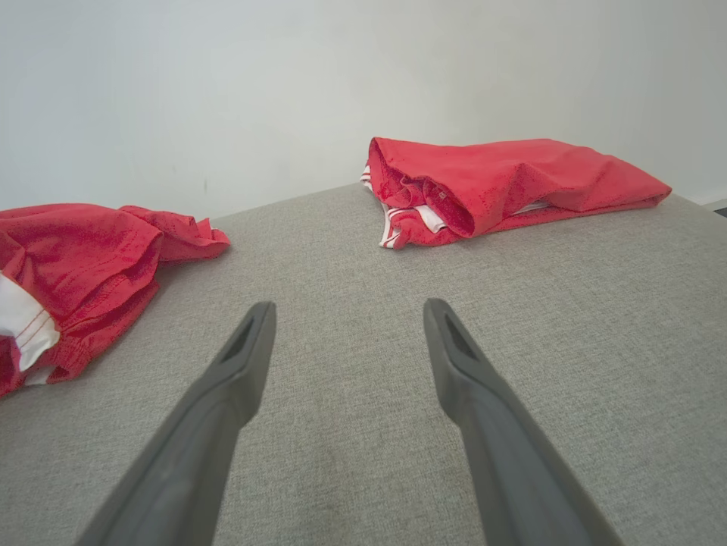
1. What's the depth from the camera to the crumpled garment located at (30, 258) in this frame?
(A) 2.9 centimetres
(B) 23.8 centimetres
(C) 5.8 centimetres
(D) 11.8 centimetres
(B)
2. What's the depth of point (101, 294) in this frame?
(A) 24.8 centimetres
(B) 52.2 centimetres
(A)
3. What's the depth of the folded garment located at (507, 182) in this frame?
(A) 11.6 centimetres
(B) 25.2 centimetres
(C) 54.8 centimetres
(B)
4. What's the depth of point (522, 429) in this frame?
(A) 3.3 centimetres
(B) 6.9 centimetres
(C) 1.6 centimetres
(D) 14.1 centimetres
(B)
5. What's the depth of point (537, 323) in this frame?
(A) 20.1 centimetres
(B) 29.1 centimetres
(A)
